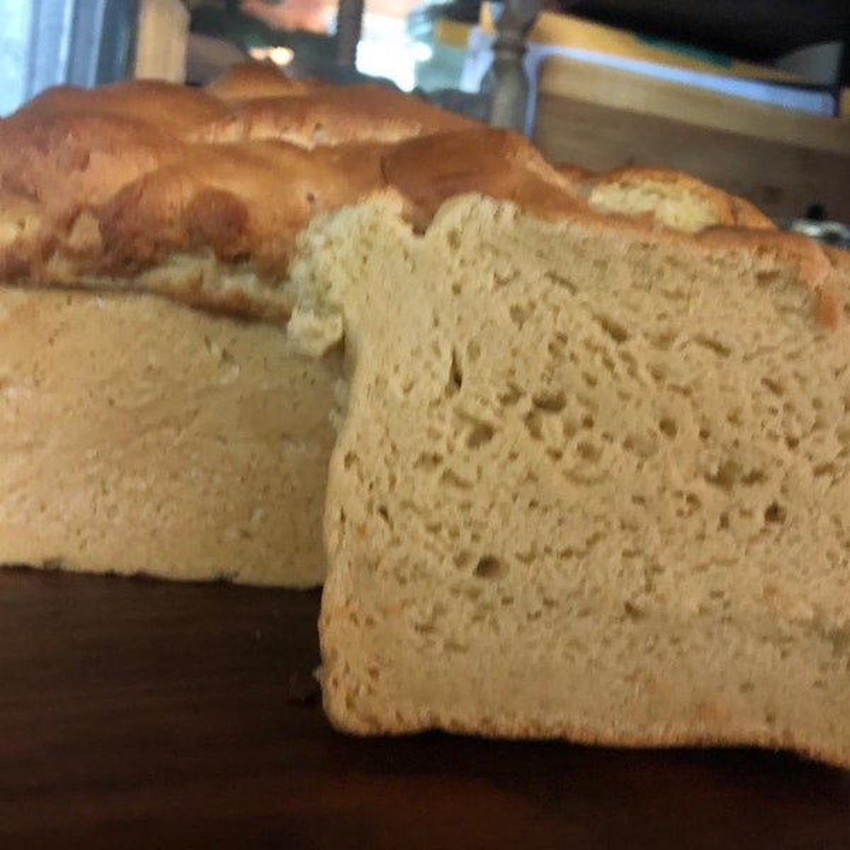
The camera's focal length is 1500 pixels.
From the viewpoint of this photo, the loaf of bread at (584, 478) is 0.28 meters away.
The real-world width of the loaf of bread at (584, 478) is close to 0.13 meters.
